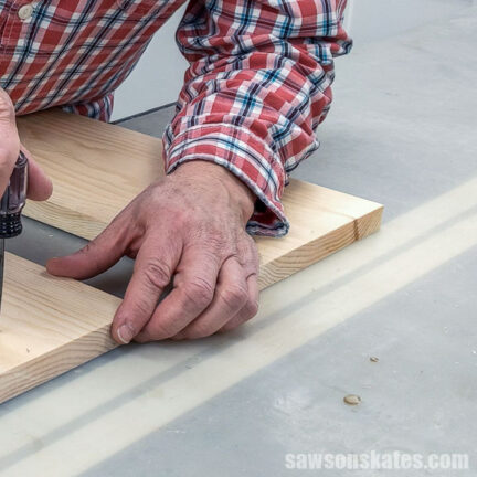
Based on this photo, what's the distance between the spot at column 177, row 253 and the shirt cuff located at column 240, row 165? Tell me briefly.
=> Roughly 0.132 meters in a straight line.
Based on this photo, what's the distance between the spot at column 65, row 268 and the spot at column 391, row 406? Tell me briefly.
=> Roughly 0.254 meters in a straight line.
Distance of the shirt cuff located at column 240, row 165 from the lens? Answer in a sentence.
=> The camera is 1.129 meters from the shirt cuff located at column 240, row 165.
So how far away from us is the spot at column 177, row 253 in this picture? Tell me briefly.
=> Depth: 1.031 meters.
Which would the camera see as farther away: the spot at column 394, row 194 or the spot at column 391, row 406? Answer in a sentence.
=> It would be the spot at column 394, row 194.
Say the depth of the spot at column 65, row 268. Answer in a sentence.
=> It's 1.042 meters away.
